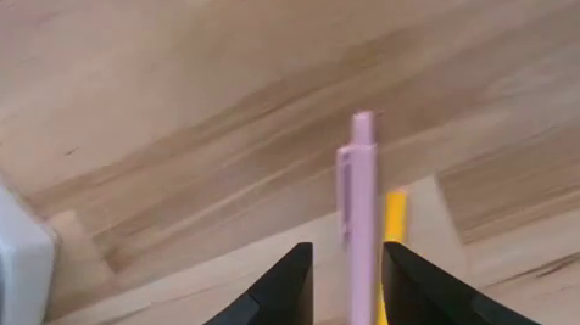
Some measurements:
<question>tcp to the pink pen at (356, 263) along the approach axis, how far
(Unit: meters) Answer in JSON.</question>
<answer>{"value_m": 0.041}</answer>
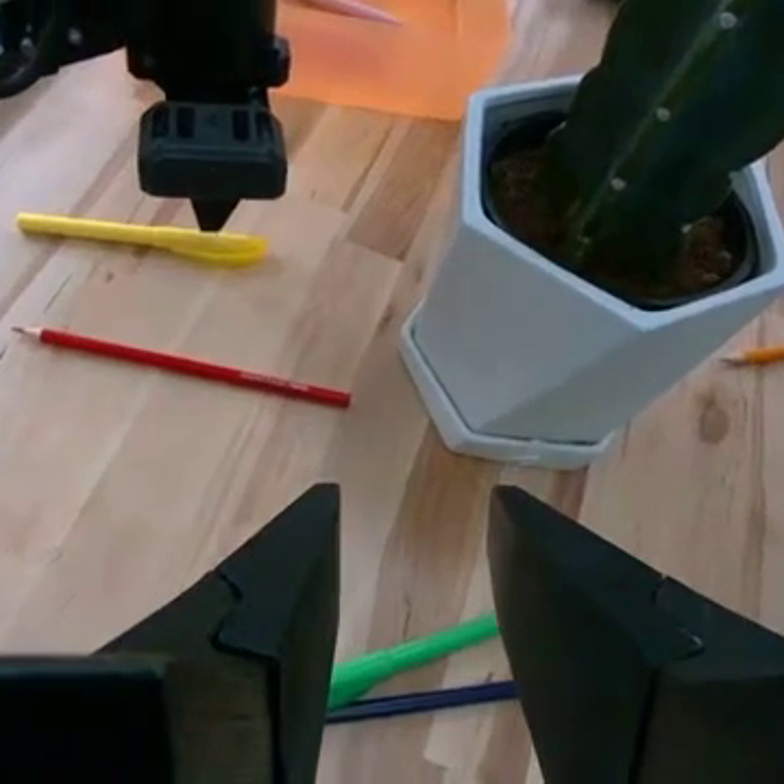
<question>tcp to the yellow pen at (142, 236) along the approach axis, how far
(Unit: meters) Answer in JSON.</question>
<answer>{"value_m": 0.302}</answer>
